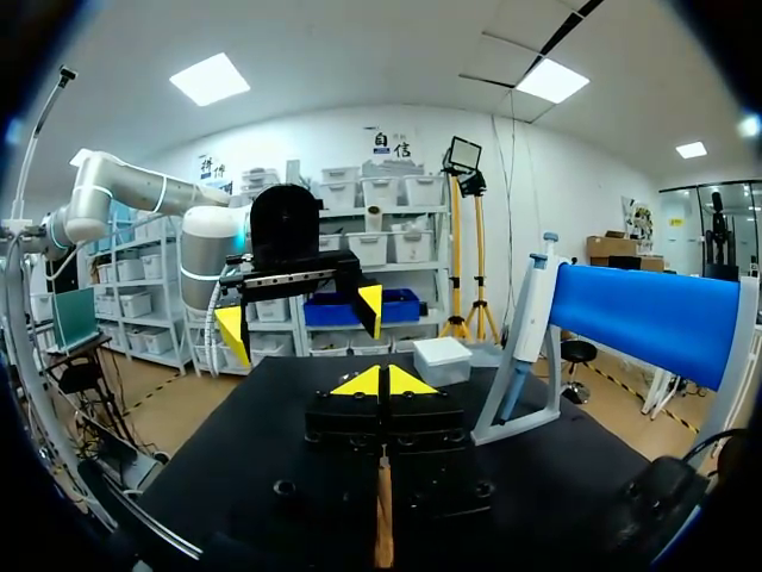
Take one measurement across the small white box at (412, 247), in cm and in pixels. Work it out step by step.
Physical span ≈ 27.3 cm
Endpoints: (394, 247), (431, 247)
Apparent span = 431 - 394 = 37 px
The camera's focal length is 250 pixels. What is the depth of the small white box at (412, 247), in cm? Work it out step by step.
Distance = focal length * physical span / apparent span = 250 * 27.3 / 37 = 184.5 cm
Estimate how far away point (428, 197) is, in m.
1.80
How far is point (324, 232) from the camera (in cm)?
216.0
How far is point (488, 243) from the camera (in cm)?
236.2
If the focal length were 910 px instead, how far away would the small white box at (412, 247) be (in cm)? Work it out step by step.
Distance = focal length * physical span / apparent span = 910 * 27.3 / 37 = 671.4 cm
